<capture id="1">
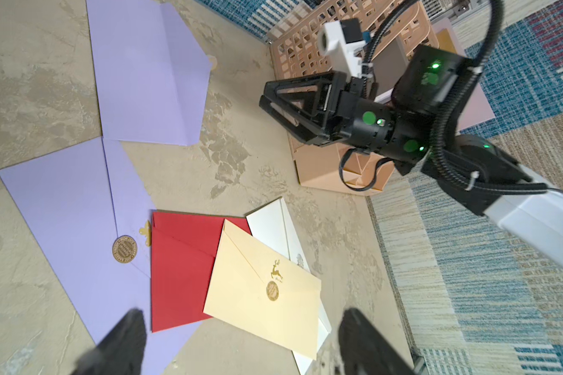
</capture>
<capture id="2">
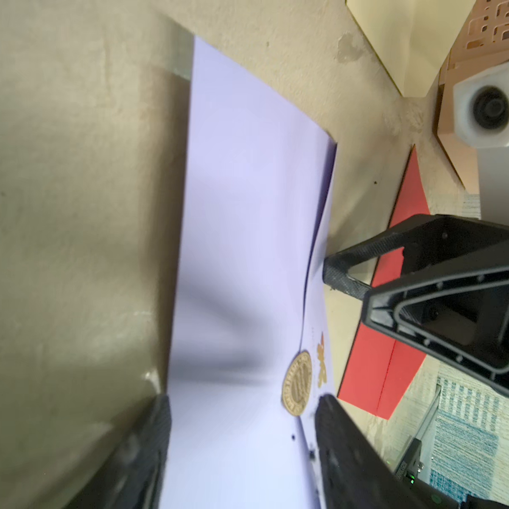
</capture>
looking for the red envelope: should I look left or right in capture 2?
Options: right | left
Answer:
right
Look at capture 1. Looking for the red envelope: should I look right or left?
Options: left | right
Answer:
left
